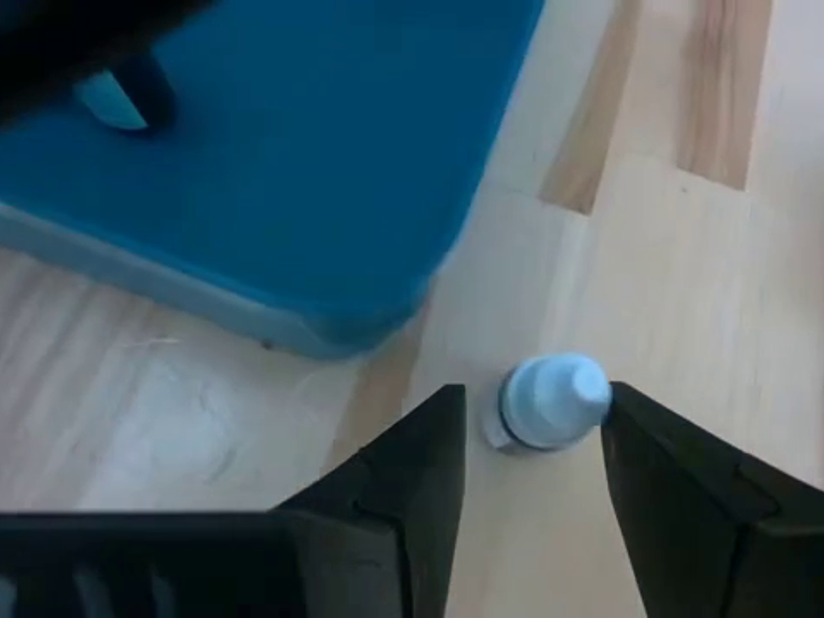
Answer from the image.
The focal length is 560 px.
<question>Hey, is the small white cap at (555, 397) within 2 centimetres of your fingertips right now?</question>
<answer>yes</answer>
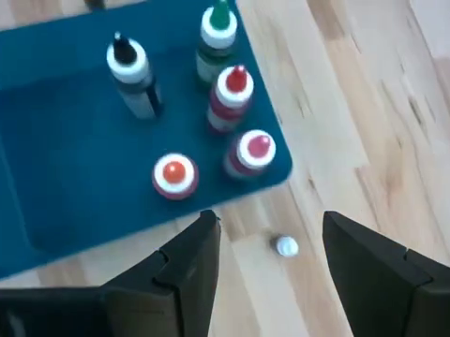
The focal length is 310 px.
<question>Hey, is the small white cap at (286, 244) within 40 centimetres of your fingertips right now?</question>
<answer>yes</answer>
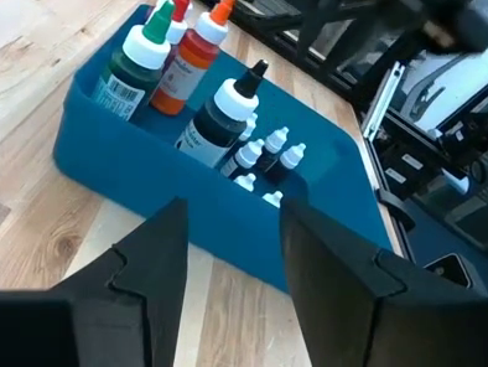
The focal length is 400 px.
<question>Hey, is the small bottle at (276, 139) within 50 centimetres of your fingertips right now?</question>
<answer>yes</answer>
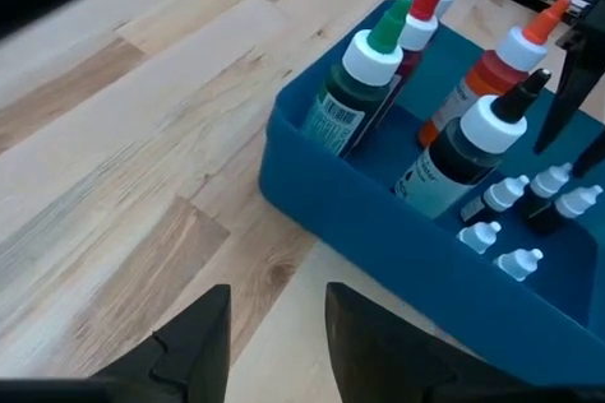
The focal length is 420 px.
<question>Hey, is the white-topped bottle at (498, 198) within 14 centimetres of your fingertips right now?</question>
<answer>no</answer>
